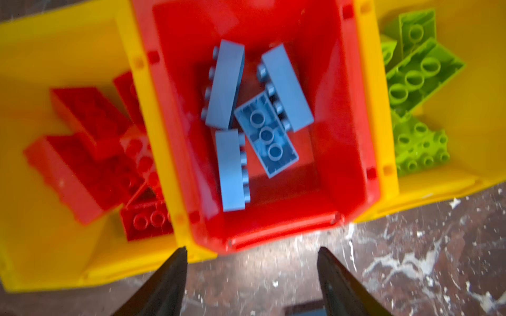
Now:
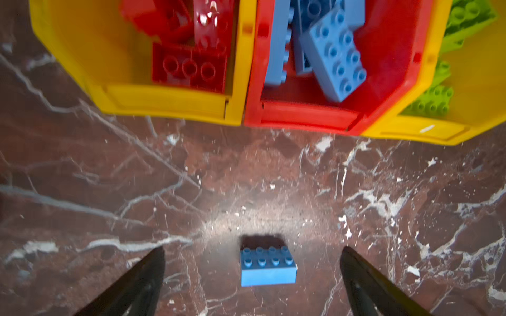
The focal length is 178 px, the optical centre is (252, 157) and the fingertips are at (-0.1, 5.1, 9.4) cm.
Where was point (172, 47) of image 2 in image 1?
[137, 207]
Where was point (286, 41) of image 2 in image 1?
[242, 164]
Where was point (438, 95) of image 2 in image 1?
[429, 146]
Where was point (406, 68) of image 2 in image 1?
[363, 187]
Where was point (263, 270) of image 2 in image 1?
out of view
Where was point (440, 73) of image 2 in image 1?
[418, 137]
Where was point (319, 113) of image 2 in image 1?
[294, 224]
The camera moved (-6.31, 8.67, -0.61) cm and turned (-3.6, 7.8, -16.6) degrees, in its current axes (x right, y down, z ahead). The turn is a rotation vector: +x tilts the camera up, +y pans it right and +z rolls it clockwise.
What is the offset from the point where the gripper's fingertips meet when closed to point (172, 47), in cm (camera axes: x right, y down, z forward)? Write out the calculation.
Match in image 1: (137, 207)
Lens distortion: small, but non-square pixels can throw off triangulation
Depth ≈ 15.2 cm
Right of the camera ≈ -6.8 cm
Down from the camera ≈ -8.8 cm
Offset = (right, down, depth) - fingertips = (-6.8, -8.8, 15.2) - (-0.1, 5.1, 9.4) = (-6.7, -13.9, 5.8) cm
If I closed now, would that point be between the fingertips? no
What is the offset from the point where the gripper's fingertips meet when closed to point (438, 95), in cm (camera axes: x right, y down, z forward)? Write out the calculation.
Match in image 1: (429, 146)
Lens distortion: small
Corrected for the turn = (429, 146) rotated by (3.6, -7.8, 16.6) degrees = (384, 179)
Shift in y = 179 - 95 = 84 px
Pixels from centre = 179 - 157 = 22 px
Depth = (focal length · move down - pixels from centre · move ahead) / shift = (178 · 8.67 - 22 · (-0.61)) / 84 = (1543.26 - (-13.42)) / 84 = 1556.68 / 84 = 18.5 cm
Right of the camera ≈ 19.5 cm
Down from the camera ≈ -6.0 cm
Offset = (right, down, depth) - fingertips = (19.5, -6.0, 18.5) - (-0.1, 5.1, 9.4) = (19.6, -11.1, 9.1) cm
If I closed now, would that point be between the fingertips? no
